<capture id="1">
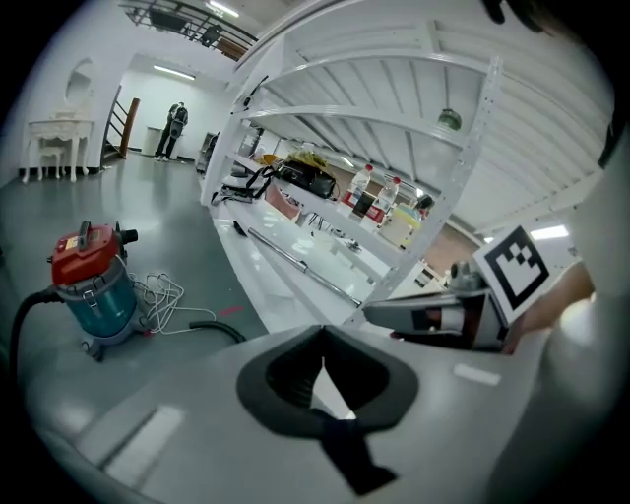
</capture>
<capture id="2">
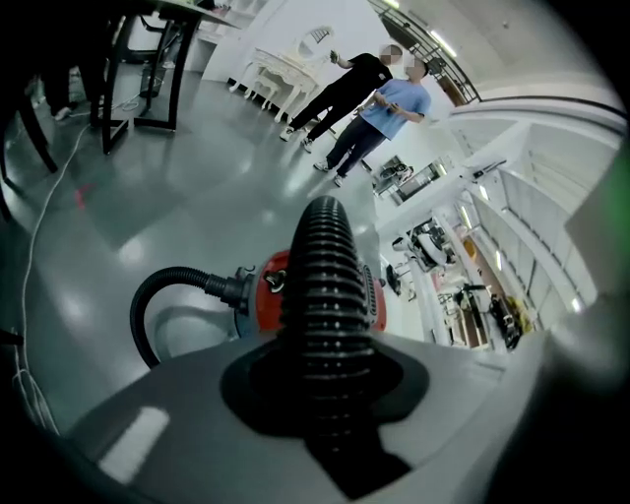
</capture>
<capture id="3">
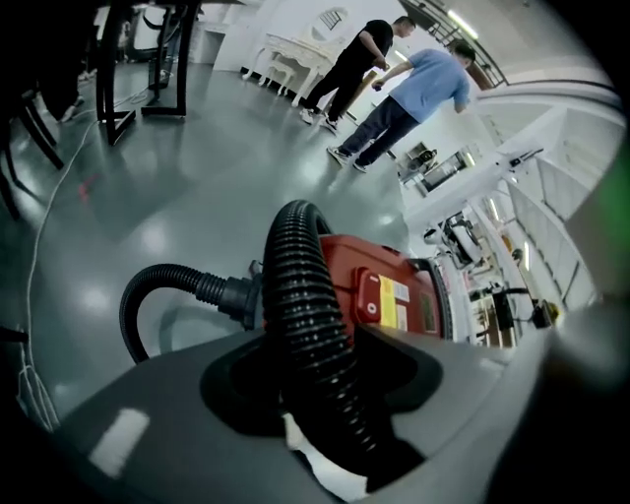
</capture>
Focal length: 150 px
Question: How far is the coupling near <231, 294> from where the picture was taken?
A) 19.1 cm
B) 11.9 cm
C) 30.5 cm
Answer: A)

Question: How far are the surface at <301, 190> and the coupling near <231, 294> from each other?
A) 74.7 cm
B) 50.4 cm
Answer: A)

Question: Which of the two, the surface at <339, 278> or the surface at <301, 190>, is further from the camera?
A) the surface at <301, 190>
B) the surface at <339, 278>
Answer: A)

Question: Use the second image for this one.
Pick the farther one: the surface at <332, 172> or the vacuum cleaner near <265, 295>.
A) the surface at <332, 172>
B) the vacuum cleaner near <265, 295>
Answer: A)

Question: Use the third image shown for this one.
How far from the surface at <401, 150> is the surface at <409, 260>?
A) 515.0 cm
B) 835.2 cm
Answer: A)

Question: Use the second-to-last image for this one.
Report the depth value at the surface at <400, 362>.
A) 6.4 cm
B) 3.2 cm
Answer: A)

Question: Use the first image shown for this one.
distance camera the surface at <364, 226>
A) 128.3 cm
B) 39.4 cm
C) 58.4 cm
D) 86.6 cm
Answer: C)

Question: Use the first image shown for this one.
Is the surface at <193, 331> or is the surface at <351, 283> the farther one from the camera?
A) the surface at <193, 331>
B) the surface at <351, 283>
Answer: B)

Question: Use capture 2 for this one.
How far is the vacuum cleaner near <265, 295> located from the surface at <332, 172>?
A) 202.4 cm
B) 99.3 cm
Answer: A)

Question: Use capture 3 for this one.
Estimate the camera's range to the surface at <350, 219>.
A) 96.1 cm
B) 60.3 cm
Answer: A)

